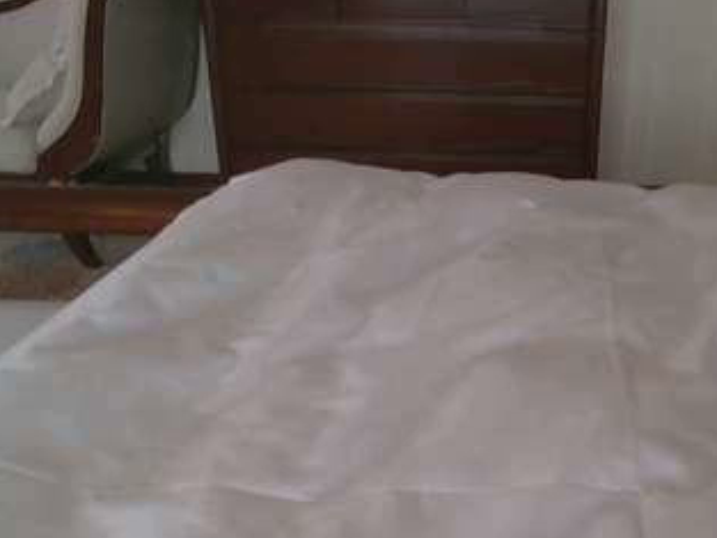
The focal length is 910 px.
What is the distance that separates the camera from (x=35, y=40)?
3.205 meters

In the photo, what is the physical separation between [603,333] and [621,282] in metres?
0.120

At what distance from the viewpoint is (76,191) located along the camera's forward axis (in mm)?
1353

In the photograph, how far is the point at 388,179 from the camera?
3.921 feet

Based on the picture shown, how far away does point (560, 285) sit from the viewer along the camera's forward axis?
0.832m

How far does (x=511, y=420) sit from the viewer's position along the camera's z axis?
2.010 ft

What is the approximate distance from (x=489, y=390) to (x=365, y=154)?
7.071ft

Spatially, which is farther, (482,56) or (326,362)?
(482,56)

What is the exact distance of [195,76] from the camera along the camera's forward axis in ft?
10.082

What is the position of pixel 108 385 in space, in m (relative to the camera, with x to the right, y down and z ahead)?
(-0.180, 0.087, 0.687)

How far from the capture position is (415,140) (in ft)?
8.924

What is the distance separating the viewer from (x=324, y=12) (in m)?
2.650

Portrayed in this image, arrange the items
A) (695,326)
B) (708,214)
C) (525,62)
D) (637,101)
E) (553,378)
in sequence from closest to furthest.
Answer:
1. (553,378)
2. (695,326)
3. (708,214)
4. (525,62)
5. (637,101)

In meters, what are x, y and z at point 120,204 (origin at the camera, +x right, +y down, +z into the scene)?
(-0.323, -0.085, 1.325)

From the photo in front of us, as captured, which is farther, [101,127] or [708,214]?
[101,127]

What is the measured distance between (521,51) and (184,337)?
2030mm

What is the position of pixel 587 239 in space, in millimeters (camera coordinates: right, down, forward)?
(246, -33, 957)

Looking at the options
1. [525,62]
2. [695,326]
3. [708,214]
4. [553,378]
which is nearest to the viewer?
[553,378]

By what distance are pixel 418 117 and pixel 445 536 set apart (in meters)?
2.278

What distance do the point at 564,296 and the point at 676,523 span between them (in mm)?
339

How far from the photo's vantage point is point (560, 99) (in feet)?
8.557

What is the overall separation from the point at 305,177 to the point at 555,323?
51.2 centimetres

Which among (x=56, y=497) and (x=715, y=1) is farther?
(x=715, y=1)
